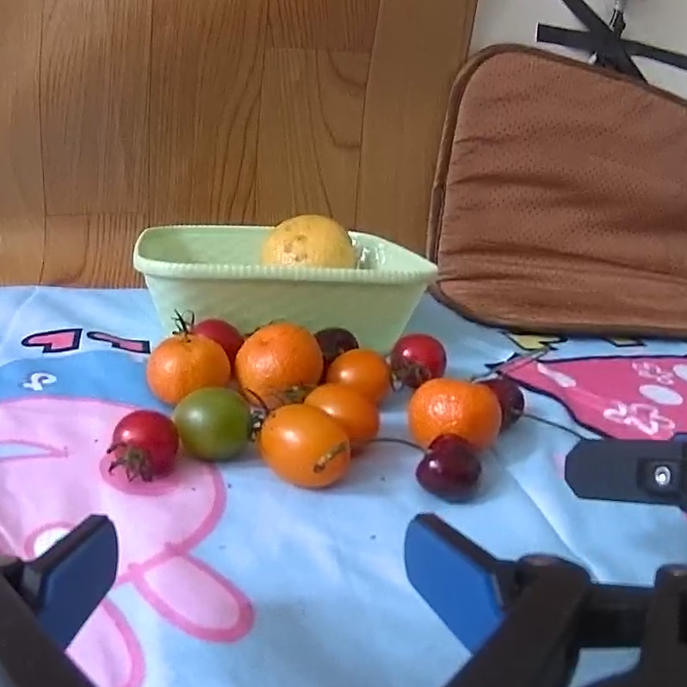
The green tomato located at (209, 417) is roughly 2.9 centimeters across.
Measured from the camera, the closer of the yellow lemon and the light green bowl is the light green bowl.
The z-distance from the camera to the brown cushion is 53.6 centimeters.
